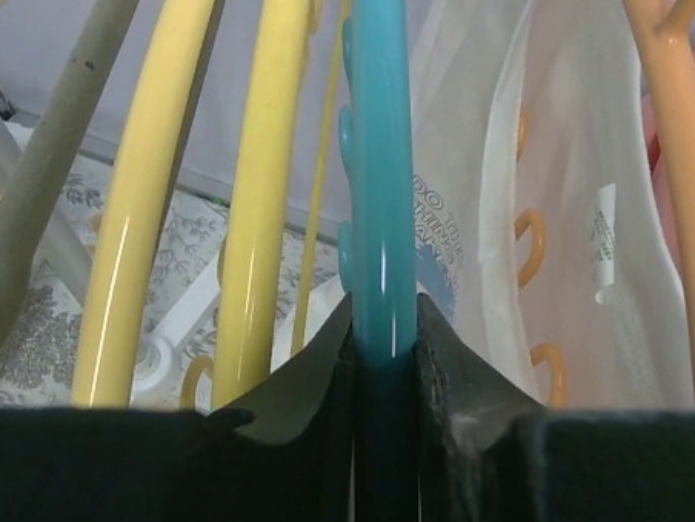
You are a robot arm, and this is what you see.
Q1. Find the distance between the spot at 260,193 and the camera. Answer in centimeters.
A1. 12.3

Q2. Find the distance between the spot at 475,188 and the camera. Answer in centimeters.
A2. 21.2

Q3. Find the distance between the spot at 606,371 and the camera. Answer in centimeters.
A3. 15.7

